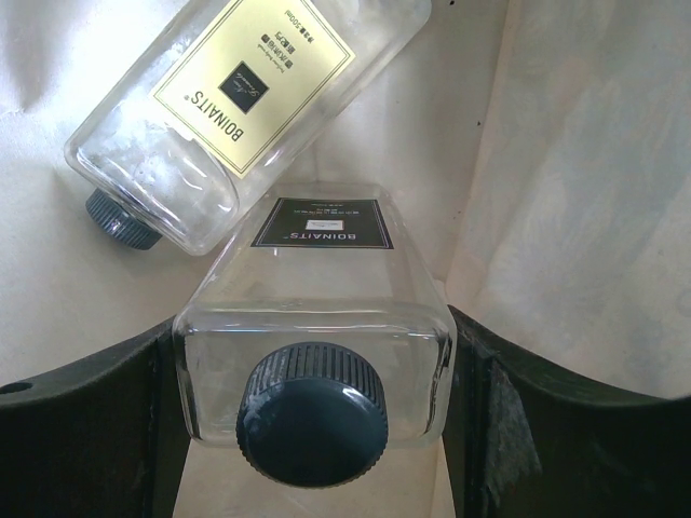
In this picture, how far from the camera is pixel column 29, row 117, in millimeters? around 180 mm
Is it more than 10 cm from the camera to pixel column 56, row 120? yes
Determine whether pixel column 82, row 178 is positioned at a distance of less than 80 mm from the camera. no
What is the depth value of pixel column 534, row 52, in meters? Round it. around 0.21 m
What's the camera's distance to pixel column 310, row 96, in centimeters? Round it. around 19 cm
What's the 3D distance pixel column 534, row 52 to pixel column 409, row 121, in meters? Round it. around 0.07 m
